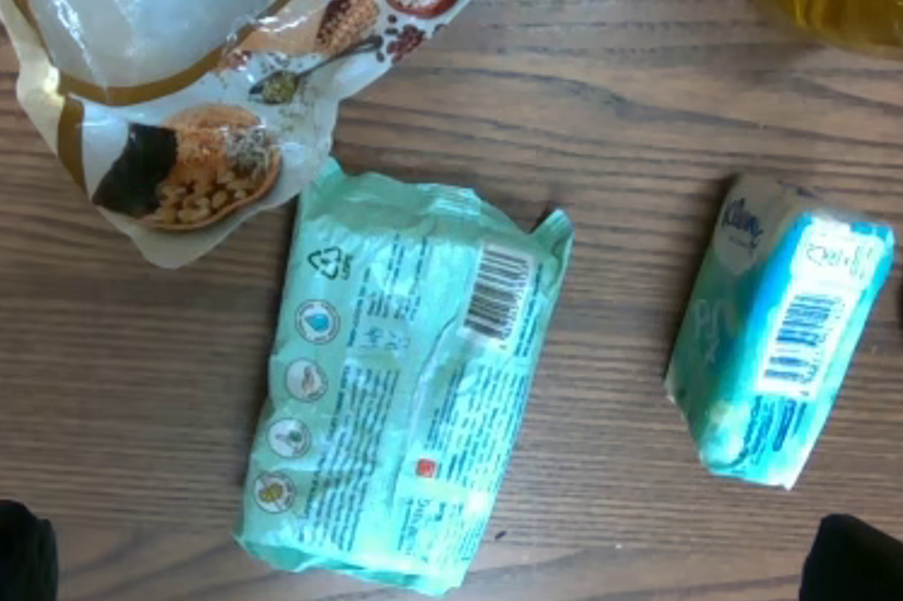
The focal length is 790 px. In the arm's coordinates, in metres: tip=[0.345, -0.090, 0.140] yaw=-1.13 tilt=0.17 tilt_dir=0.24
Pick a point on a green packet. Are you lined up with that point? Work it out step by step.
Green packet: at (423, 283)
Spot straight below the gripper: (405, 264)
Offset right in the picture: about 0.005 m
Offset up in the picture: about -0.006 m
Picture right, in the arm's axes = (cos(yaw), sin(yaw)) = (cos(-1.13), sin(-1.13)) = (0.427, -0.904)
Picture up, in the arm's axes = (-sin(yaw), cos(yaw)) = (0.904, 0.427)
Move = offset right * picture right + offset up * picture up = 0.005 * (0.427, -0.904) + (-0.006) * (0.904, 0.427) = (-0.003, -0.007) m
Goal = tip + move = (0.345, -0.090) + (-0.003, -0.007) = (0.342, -0.097) m
Length of the move = sqrt((-0.003)^2 + (-0.007)^2) = 0.008 m
Lined up (within 0.02 m)? 0.008 < 0.02, so yes
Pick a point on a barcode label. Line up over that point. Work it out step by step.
Barcode label: at (503, 281)
Spot straight below the gripper: (405, 264)
Offset right in the picture: about 0.027 m
Offset up in the picture: about -0.005 m
Picture right, in the arm's axes = (cos(yaw), sin(yaw)) = (cos(-1.13), sin(-1.13)) = (0.427, -0.904)
Picture up, in the arm's axes = (-sin(yaw), cos(yaw)) = (0.904, 0.427)
Move = offset right * picture right + offset up * picture up = 0.027 * (0.427, -0.904) + (-0.005) * (0.904, 0.427) = (0.007, -0.027) m
Goal = tip + move = (0.345, -0.090) + (0.007, -0.027) = (0.352, -0.117) m
Length of the move = sqrt(0.007^2 + (-0.027)^2) = 0.028 m
Lined up to begin with (within 0.02 m)? 0.028 >= 0.02, so no
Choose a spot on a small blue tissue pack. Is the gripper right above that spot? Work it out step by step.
Small blue tissue pack: at (797, 257)
Spot straight below the gripper: (405, 264)
Offset right in the picture: about 0.093 m
Offset up in the picture: about 0.010 m
Picture right, in the arm's axes = (cos(yaw), sin(yaw)) = (cos(-1.13), sin(-1.13)) = (0.427, -0.904)
Picture up, in the arm's axes = (-sin(yaw), cos(yaw)) = (0.904, 0.427)
Move = offset right * picture right + offset up * picture up = 0.093 * (0.427, -0.904) + 0.010 * (0.904, 0.427) = (0.049, -0.080) m
Goal = tip + move = (0.345, -0.090) + (0.049, -0.080) = (0.394, -0.170) m
Length of the move = sqrt(0.049^2 + (-0.080)^2) = 0.094 m
Lined up (within 0.02 m)? 0.094 >= 0.02, so no
